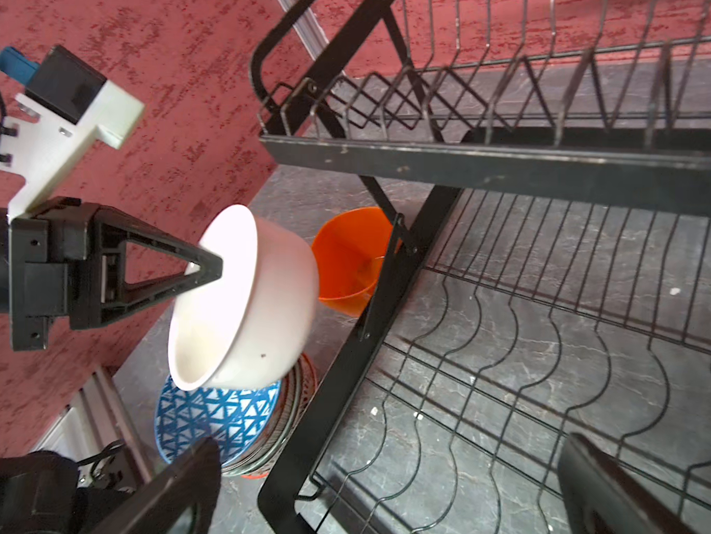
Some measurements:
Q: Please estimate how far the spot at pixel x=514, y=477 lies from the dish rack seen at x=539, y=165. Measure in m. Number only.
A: 0.238
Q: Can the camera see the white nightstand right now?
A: No
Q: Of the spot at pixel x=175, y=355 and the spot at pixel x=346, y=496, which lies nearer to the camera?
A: spot at pixel x=175, y=355
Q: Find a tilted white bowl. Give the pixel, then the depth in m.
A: x=264, y=310, 0.216m
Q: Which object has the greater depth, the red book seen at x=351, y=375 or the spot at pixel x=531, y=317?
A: Not in the image
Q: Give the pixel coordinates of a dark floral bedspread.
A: Not in the image
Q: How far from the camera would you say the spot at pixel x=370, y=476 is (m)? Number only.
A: 0.321
